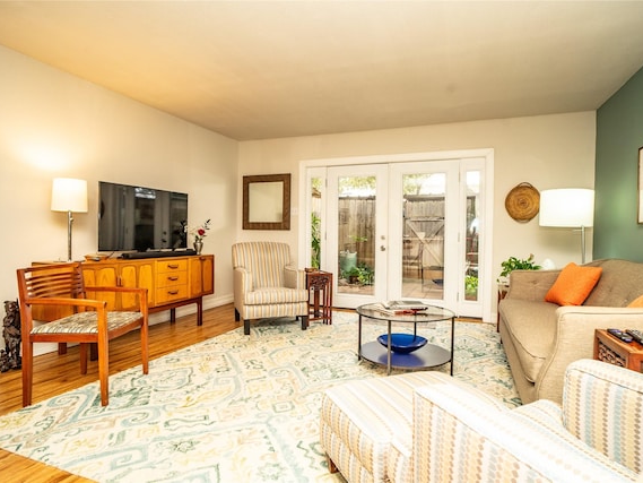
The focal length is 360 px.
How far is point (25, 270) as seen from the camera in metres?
2.21

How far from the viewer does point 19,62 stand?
2928 mm

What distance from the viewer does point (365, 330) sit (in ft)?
12.6

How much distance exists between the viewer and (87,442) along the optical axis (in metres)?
1.80

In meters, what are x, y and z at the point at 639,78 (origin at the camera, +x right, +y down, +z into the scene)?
(2.58, -1.32, 2.88)

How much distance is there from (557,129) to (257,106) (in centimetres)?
334

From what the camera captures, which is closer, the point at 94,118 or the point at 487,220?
the point at 94,118

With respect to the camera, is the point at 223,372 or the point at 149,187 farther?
the point at 149,187

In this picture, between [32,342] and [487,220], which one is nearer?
[32,342]

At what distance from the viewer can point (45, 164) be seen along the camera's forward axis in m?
3.13

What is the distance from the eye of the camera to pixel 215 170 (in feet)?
16.7

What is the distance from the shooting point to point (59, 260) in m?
3.08

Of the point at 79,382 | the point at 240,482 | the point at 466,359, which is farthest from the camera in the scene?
the point at 466,359

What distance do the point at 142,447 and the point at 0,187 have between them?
2.38 m

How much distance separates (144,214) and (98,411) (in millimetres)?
2109

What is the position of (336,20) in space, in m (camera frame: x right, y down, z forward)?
(0.10, -1.41, 2.33)

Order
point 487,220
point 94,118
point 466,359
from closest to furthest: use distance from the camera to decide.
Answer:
point 466,359, point 94,118, point 487,220

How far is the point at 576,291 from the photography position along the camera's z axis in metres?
2.72

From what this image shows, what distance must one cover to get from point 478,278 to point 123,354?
3.81 metres

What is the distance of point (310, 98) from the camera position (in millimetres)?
3701

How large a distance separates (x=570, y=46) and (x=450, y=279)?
2686mm

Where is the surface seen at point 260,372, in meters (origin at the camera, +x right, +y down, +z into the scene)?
(-0.45, 0.96, 2.69)

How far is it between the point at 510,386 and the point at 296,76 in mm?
2927
